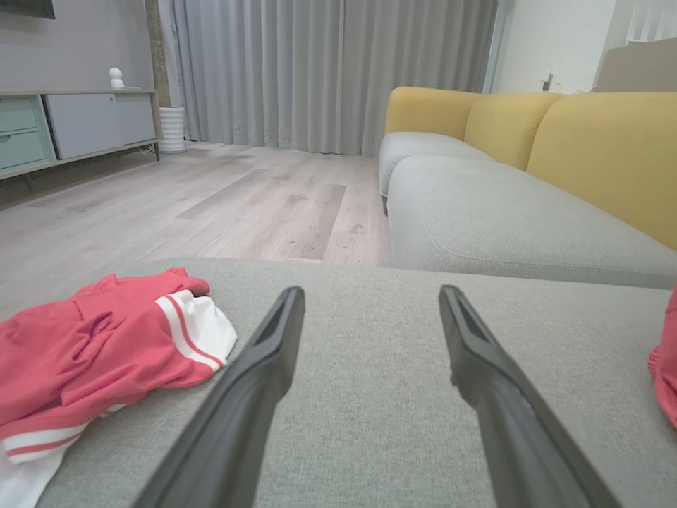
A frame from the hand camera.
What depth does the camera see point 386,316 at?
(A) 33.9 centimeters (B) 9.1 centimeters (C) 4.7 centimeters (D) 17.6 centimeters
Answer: A
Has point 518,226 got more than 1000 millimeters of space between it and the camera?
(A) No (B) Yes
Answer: A
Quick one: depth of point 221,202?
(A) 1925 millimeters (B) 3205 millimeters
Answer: A
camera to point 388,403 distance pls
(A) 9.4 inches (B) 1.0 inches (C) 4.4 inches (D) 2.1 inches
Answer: A
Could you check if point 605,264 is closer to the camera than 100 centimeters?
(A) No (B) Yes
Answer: B
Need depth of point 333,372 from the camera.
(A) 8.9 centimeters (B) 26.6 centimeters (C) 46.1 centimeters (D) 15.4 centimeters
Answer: B
